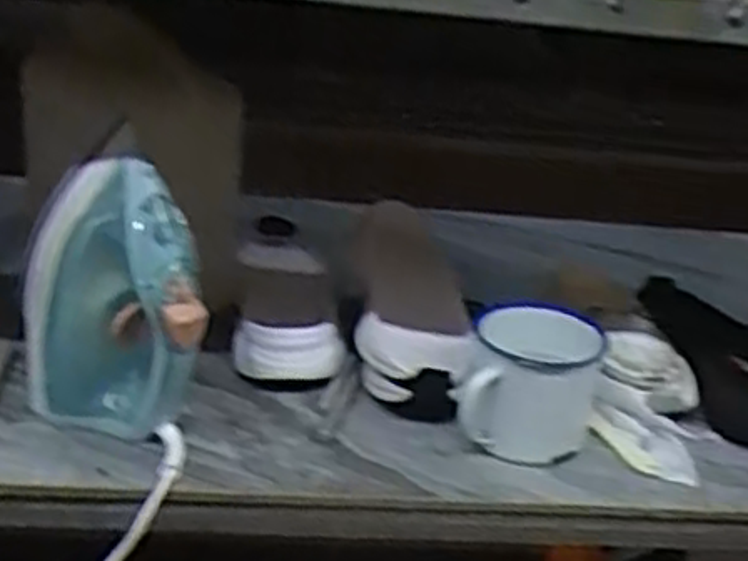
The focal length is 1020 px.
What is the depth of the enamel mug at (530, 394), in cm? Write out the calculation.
Edge pixels: (527, 302), (527, 465)
True span: about 13.4 cm
Span in pixels = 465 - 302 = 163 px
Distance from the camera = focal length * true span / span in pixels = 1020 * 13.4 / 163 = 83.9 cm
